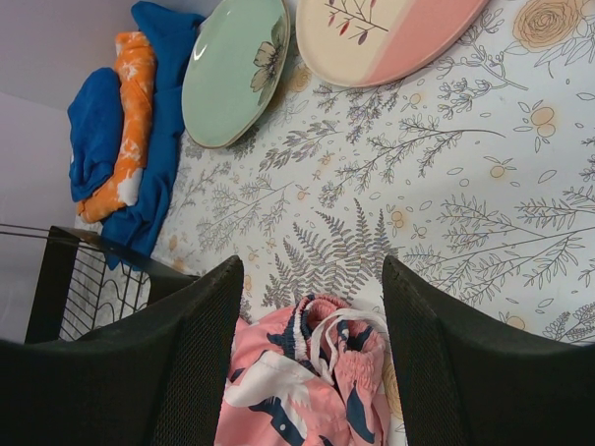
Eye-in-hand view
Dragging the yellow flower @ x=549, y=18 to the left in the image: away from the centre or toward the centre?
toward the centre
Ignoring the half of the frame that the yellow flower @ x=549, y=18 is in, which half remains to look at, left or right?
left
